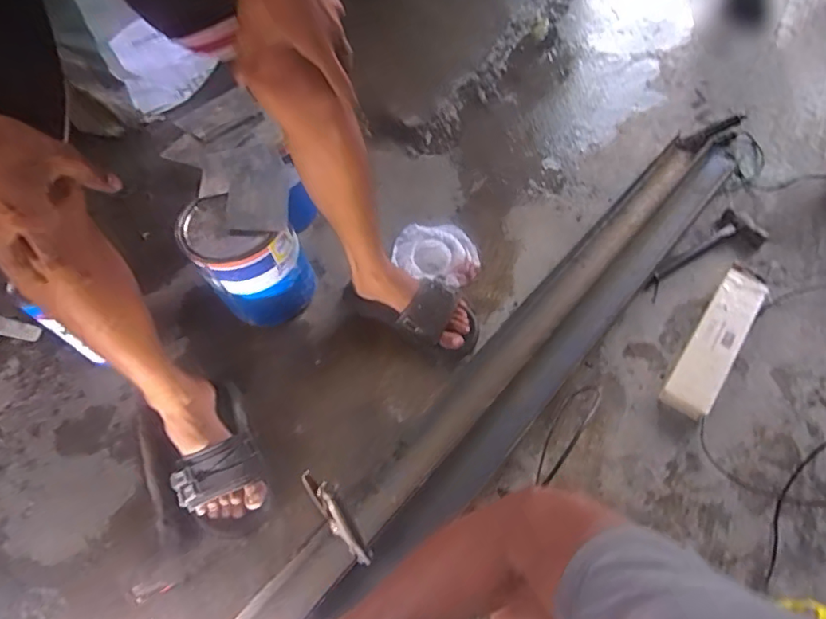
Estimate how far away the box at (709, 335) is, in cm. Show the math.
Edge pixels: (750, 272), (680, 412)
Physical size ≈ 28.7 cm
Apparent size = sqrt((750 - 680)^2 + (412 - 272)^2) = 157 px
Focal length ≈ 520 px
Depth = focal length * physical size / apparent size = 520 * 28.7 / 157 = 95.1 cm
